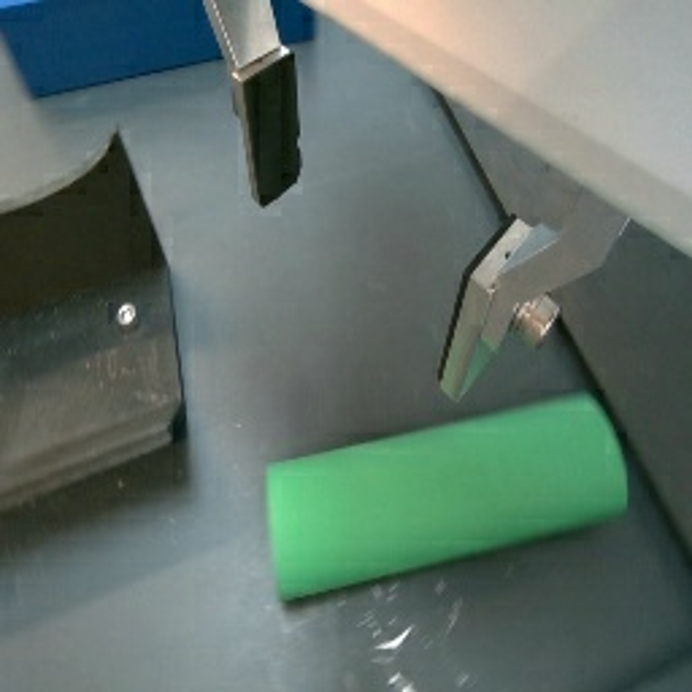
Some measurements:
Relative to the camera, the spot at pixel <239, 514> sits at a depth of 19.5 centimetres.
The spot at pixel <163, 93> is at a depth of 32.4 centimetres.
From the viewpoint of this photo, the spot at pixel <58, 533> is 19.1 centimetres away.
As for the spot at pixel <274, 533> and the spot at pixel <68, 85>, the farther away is the spot at pixel <68, 85>.
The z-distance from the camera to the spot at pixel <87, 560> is 18.6 centimetres.
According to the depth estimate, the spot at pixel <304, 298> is 24.6 centimetres from the camera.
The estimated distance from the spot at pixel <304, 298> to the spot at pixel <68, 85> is 24.0 centimetres.
